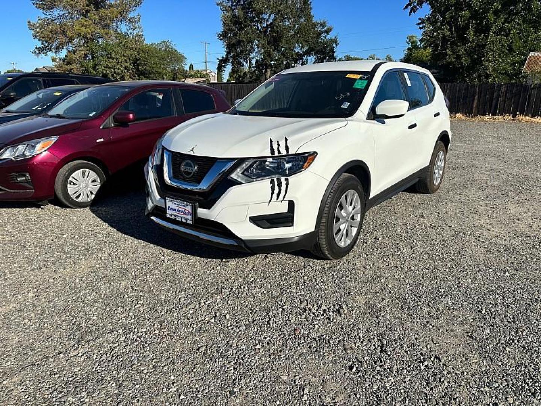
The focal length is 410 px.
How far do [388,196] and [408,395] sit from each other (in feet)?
8.34

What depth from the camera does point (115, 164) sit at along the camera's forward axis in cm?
545

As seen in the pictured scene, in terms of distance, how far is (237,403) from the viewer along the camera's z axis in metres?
2.16

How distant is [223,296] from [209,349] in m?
0.64

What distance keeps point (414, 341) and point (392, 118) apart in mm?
2409

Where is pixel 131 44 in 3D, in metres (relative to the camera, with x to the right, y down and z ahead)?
(-12.80, -14.60, 37.53)

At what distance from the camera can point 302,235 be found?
3268 millimetres

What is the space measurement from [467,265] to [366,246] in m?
0.92

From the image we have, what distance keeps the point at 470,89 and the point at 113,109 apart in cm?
1860

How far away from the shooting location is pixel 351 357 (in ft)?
8.19

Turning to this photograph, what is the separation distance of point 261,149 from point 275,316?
1.27m

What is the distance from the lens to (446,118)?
5.80 meters

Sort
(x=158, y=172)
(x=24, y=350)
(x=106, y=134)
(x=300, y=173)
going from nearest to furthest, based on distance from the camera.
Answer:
1. (x=24, y=350)
2. (x=300, y=173)
3. (x=158, y=172)
4. (x=106, y=134)

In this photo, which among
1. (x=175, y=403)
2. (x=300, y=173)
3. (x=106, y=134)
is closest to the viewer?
(x=175, y=403)

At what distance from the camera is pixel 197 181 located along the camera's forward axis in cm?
335

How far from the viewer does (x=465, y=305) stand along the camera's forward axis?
3.05m

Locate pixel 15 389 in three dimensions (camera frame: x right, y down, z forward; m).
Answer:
(-1.39, 1.02, 2.24)

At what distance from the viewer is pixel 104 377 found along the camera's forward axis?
7.64ft

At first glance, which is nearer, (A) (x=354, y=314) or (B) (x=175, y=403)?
(B) (x=175, y=403)

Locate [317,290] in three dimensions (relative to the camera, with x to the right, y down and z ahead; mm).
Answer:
(378, 701, 3273)

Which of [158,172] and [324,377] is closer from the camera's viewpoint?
[324,377]

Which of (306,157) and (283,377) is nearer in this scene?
(283,377)

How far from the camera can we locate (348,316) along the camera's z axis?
2.92m
